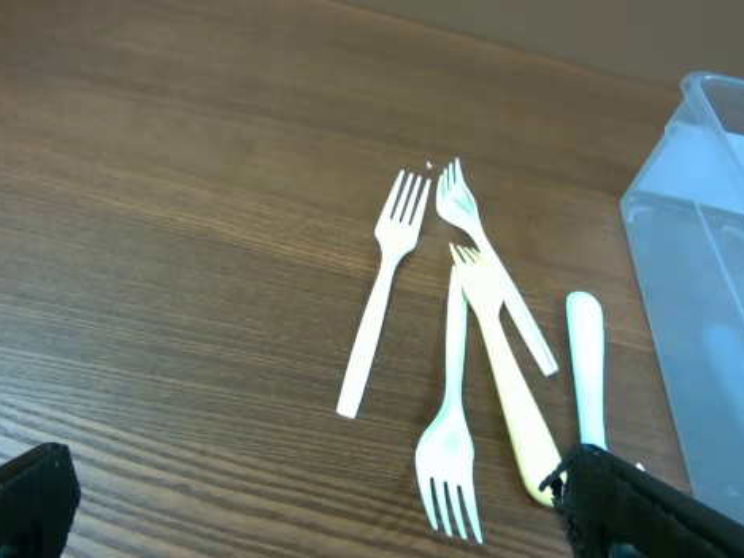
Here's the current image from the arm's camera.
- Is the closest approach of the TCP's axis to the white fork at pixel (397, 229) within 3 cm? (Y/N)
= N
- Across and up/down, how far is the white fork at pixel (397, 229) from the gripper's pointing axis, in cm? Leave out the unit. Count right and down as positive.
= (5, 4)
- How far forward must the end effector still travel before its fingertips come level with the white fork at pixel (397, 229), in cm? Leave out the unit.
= 23
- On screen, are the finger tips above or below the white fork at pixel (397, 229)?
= below
